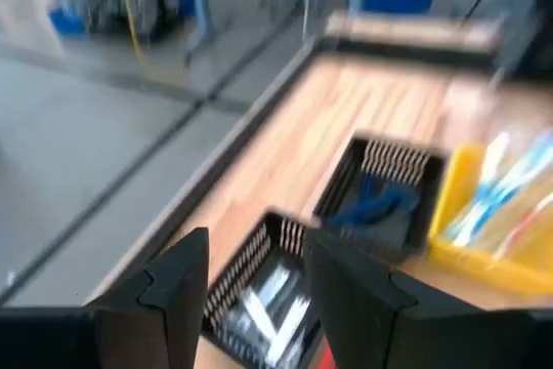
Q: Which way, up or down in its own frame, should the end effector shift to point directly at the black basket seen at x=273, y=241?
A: For pointing at the black basket seen at x=273, y=241, the required vertical shift in the gripper frame is down.
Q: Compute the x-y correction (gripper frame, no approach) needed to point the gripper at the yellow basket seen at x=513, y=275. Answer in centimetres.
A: It's 25.6 centimeters right and 12.6 centimeters down in the gripper's frame.
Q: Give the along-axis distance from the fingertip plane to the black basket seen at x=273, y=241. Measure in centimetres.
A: 25.8 centimeters along the approach axis.
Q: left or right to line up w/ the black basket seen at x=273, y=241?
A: The black basket seen at x=273, y=241? right.
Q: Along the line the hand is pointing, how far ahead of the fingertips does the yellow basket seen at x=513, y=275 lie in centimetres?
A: The yellow basket seen at x=513, y=275: 16.6 centimeters.
